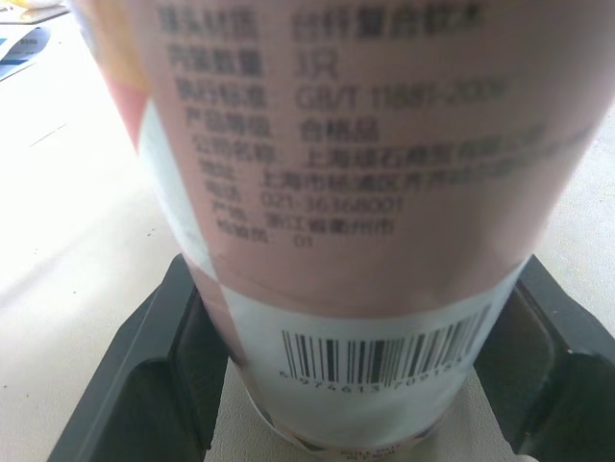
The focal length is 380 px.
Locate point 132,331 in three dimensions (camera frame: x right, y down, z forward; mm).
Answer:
(-28, 16, 59)

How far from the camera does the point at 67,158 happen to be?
0.611 feet

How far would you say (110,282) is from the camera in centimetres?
11.8

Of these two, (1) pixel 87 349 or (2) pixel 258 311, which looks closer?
(2) pixel 258 311

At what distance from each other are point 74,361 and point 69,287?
29 mm

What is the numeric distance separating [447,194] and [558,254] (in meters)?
0.09

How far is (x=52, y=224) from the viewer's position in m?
0.14

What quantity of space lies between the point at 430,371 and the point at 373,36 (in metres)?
0.05

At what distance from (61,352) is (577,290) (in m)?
0.14

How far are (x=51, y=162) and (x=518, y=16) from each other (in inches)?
8.26

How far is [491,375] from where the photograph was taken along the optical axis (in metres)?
0.07

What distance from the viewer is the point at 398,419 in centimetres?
6.3

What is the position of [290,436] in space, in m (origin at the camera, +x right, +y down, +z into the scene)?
(-0.003, 0.039, 0.072)

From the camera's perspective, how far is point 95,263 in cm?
12.5

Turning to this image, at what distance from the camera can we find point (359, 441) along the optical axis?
0.07 meters

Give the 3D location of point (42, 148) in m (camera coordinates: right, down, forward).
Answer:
(-0.139, -0.043, 0.195)

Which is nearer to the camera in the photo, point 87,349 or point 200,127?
point 200,127

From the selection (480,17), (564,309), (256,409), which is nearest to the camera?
(480,17)

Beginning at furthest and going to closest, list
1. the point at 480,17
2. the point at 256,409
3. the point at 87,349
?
the point at 87,349 > the point at 256,409 > the point at 480,17

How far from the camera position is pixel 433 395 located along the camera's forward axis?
6.2 cm

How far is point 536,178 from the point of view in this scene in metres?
0.05

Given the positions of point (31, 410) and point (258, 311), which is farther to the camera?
point (31, 410)
